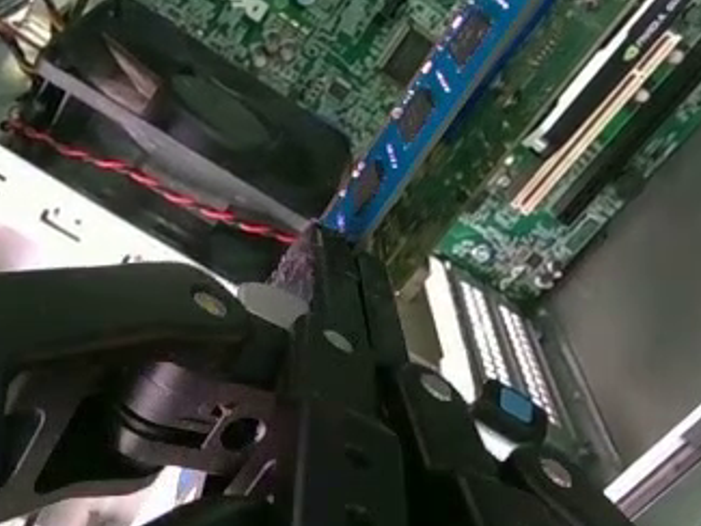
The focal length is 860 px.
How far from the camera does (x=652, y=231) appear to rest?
0.348 meters

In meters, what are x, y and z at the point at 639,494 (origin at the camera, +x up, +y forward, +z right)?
(-0.067, 0.246, 0.082)

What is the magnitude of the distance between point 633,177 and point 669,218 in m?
0.031

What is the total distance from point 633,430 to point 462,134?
12.4cm

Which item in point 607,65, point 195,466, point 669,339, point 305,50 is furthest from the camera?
point 305,50

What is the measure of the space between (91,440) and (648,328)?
0.255 metres

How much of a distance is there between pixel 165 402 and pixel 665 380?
0.748ft

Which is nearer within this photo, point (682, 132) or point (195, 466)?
point (195, 466)

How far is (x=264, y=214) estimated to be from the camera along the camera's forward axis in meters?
0.217

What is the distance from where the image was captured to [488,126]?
1.027 feet

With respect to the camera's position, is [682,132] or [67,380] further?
[682,132]

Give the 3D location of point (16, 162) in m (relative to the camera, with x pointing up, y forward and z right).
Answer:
(0.023, 0.196, -0.078)

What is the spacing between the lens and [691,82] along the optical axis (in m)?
0.346

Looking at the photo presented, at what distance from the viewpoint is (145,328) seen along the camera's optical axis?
10.0 centimetres

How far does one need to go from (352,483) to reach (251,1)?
277 millimetres

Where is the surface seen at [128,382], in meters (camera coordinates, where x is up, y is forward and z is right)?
(-0.015, 0.104, -0.028)

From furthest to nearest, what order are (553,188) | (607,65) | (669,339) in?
(553,188), (669,339), (607,65)

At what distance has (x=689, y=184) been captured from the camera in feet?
1.130

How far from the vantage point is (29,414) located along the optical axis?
0.091 meters

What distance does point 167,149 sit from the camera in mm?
209

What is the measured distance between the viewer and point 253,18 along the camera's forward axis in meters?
0.336

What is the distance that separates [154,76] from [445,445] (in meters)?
0.171

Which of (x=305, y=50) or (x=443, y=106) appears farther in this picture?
(x=305, y=50)
